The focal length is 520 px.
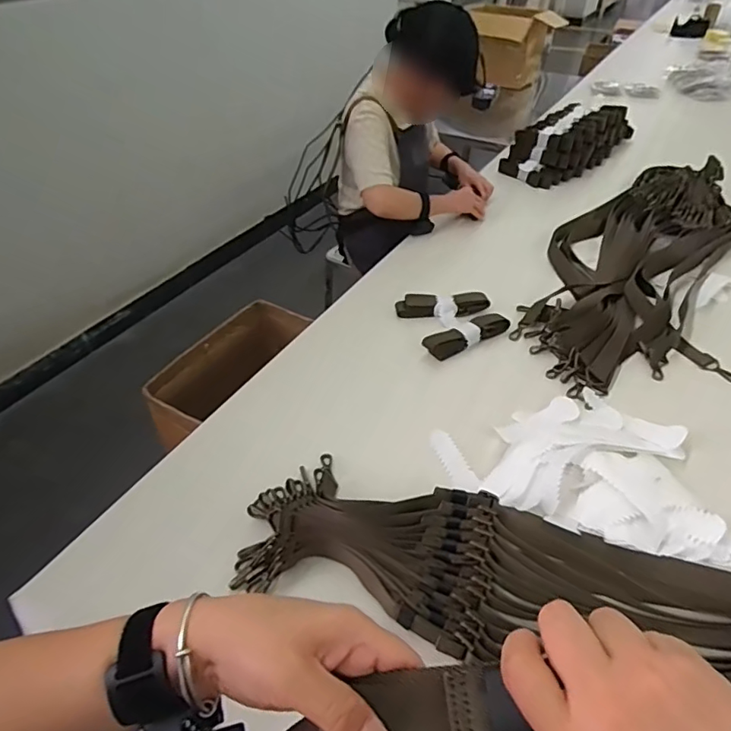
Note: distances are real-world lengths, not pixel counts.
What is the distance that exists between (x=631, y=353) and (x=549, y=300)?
0.191m

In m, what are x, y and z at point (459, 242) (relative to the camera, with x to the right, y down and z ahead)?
(0.245, -0.322, 1.366)

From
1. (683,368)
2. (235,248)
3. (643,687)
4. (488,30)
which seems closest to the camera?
(643,687)

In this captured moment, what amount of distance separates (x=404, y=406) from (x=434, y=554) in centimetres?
30.6

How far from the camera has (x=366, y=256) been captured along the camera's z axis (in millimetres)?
1465

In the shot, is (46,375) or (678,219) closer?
(678,219)

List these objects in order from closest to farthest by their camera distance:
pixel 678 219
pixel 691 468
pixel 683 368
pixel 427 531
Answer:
pixel 427 531, pixel 691 468, pixel 683 368, pixel 678 219

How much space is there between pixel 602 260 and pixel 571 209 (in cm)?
28.4

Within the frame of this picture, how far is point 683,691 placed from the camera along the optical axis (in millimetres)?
214

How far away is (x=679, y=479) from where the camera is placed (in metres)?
0.827

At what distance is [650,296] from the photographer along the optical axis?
3.652ft

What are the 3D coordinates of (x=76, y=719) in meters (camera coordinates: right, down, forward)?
(-0.173, 0.212, 0.312)

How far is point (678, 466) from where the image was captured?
0.835 m

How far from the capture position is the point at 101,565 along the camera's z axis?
0.751 meters

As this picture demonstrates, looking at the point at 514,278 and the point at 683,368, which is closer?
the point at 683,368

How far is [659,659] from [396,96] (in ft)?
4.777

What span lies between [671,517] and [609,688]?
0.623 meters

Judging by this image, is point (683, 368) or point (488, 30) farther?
point (488, 30)

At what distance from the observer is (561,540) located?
0.727 m

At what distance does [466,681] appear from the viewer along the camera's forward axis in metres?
0.262

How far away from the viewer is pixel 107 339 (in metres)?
2.322

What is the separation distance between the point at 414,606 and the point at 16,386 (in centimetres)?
200.7

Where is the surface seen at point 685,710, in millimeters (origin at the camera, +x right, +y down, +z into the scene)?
(129, 138, 210)
